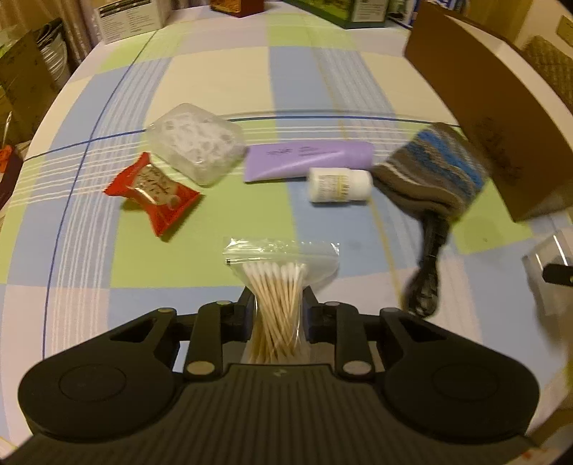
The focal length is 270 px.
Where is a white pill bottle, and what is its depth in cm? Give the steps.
Pixel: (338, 184)
Opposite edges: (340, 167), (340, 202)
Apparent size = 202 - 167 = 35 px
Real size ≈ 2.7 cm
Depth = focal length × real size / apparent size = 270 × 2.7 / 35 = 20.8 cm
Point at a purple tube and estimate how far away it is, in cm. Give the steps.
Pixel: (308, 158)
Opposite edges: (244, 164), (374, 152)
Apparent size = √((374 - 244)² + (164 - 152)²) = 131 px
Real size ≈ 11.1 cm
Depth = focal length × real size / apparent size = 270 × 11.1 / 131 = 22.9 cm
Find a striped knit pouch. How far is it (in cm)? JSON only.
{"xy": [434, 171], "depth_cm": 21.4}
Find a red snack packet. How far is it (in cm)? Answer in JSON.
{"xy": [152, 191], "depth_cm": 18.3}
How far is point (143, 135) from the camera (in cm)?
24.3
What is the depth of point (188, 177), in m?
0.22
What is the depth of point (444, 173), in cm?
21.4
